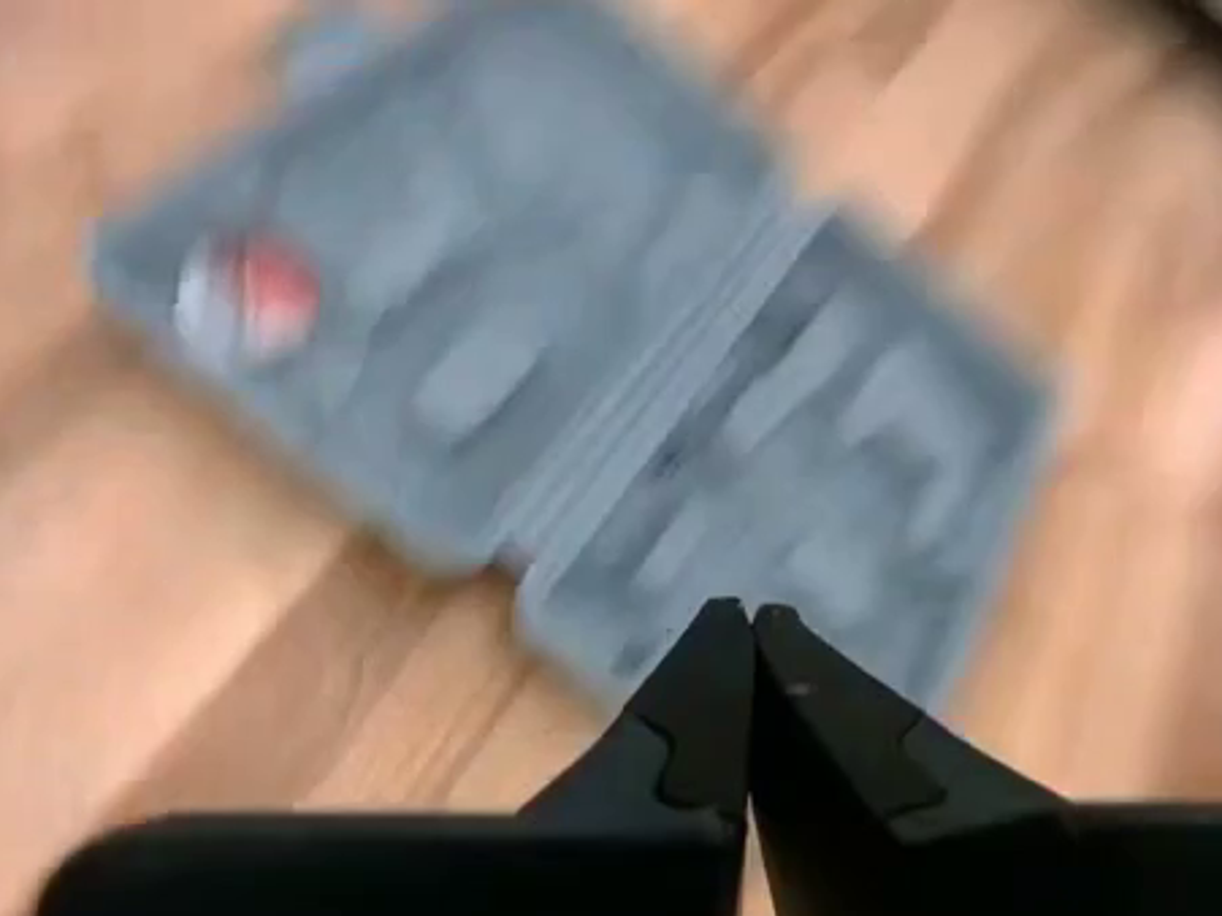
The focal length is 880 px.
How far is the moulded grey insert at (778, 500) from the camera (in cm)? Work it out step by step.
Real size ≈ 11.2 cm
Opposite edges: (676, 419), (962, 646)
Apparent size = √((962 − 676)² + (646 − 419)²) = 365 px
Depth = focal length × real size / apparent size = 880 × 11.2 / 365 = 27.0 cm
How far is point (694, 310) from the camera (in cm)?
26.5
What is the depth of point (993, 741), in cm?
27.5
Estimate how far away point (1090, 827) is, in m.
0.036
